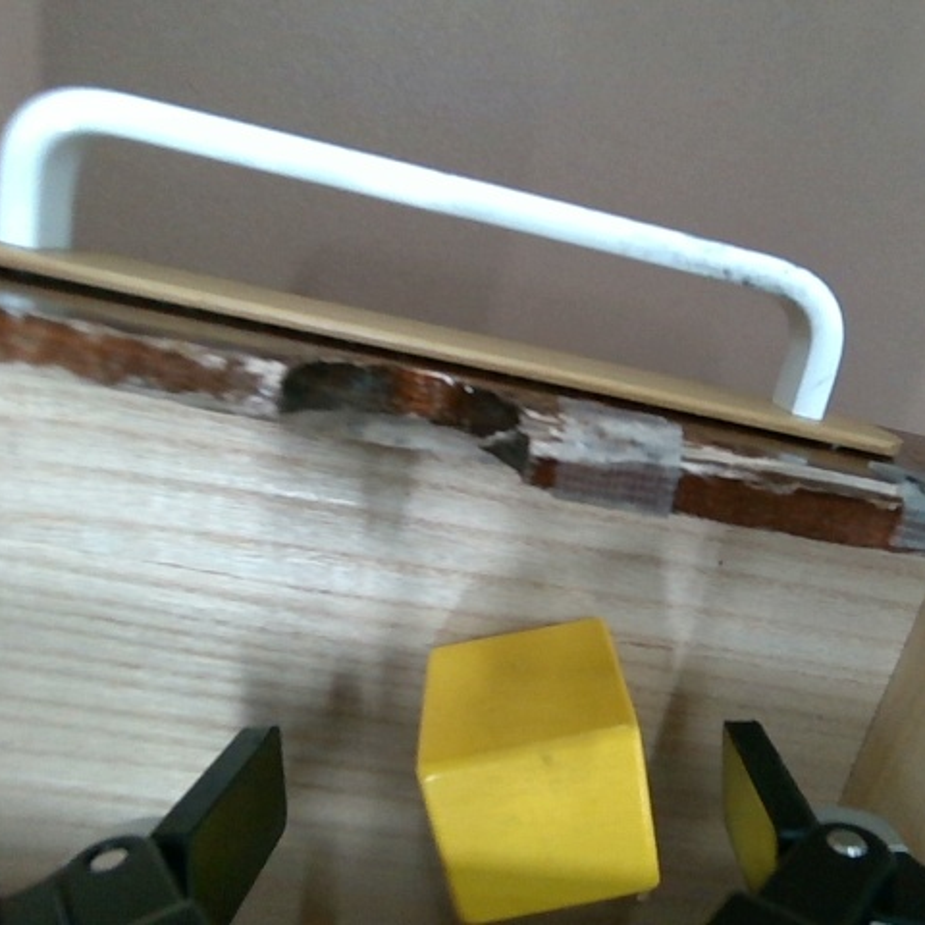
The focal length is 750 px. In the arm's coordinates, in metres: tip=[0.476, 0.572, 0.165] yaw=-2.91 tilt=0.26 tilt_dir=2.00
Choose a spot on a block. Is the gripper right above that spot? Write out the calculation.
Block: at (534, 791)
Spot straight below the gripper: (504, 737)
Offset right in the picture ≈ 0.006 m
Offset up in the picture ≈ -0.010 m
Picture right, in the arm's axes = (cos(yaw), sin(yaw)) = (cos(-2.91), sin(-2.91)) = (-0.973, -0.230)
Picture up, in the arm's axes = (-sin(yaw), cos(yaw)) = (0.230, -0.973)
Move = offset right × picture right + offset up × picture up = 0.006 × (-0.973, -0.230) + (-0.010) × (0.230, -0.973) = (-0.008, 0.008) m
New position = tip + move = (0.476, 0.572) + (-0.008, 0.008) = (0.468, 0.580) m
Length of the move = √((-0.008)² + 0.008²) = 0.011 m
Lined up (within 0.02 m)? 0.011 < 0.02, so yes
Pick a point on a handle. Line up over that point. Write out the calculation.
Handle: at (434, 184)
Spot straight below the gripper: (504, 737)
Offset right in the picture ≈ -0.009 m
Offset up in the picture ≈ 0.114 m
Picture right, in the arm's axes = (cos(yaw), sin(yaw)) = (cos(-2.91), sin(-2.91)) = (-0.973, -0.230)
Picture up, in the arm's axes = (-sin(yaw), cos(yaw)) = (0.230, -0.973)
Move = offset right × picture right + offset up × picture up = -0.009 × (-0.973, -0.230) + 0.114 × (0.230, -0.973) = (0.035, -0.109) m
New position = tip + move = (0.476, 0.572) + (0.035, -0.109) = (0.511, 0.463) m
Length of the move = √(0.035² + (-0.109)²) = 0.114 m
Lined up to begin with (within 0.02 m)? 0.114 ≥ 0.02, so no
